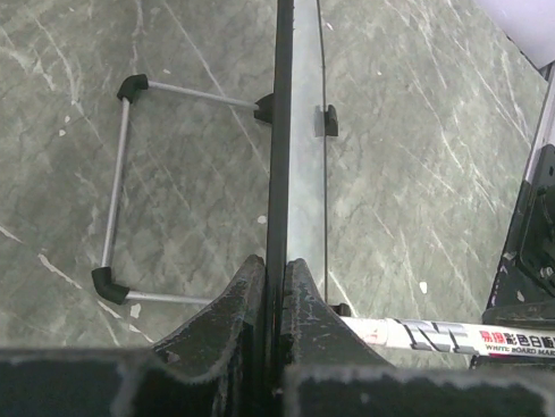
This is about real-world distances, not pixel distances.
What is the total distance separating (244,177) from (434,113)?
25.1 centimetres

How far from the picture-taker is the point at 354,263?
392 mm

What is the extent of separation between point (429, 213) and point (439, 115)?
0.409 ft

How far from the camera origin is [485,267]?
1.533ft

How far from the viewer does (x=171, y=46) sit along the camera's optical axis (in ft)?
1.25

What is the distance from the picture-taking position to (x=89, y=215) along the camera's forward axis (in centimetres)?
30.6

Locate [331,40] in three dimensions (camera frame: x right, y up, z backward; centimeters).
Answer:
(5.3, 16.2, -47.1)

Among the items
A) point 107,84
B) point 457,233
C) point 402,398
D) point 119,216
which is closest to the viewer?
point 402,398

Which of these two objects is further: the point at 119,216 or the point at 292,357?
the point at 119,216

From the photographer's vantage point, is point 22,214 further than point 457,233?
No

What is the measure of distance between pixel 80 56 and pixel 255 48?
0.14m

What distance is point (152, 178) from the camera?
1.096 feet

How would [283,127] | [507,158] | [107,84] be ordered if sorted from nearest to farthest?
[283,127] → [107,84] → [507,158]

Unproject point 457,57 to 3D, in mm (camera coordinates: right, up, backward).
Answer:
(216, 180, -575)

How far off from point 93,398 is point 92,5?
381mm

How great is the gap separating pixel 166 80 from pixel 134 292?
160 millimetres

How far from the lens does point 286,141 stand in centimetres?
14.9

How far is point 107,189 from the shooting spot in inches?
12.49

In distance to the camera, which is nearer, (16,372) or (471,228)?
(16,372)

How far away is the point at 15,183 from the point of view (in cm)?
29.2

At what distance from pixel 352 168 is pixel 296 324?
1.130 feet

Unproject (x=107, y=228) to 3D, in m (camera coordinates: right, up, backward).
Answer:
(-0.105, -0.013, -0.307)

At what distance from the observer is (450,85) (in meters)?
0.55
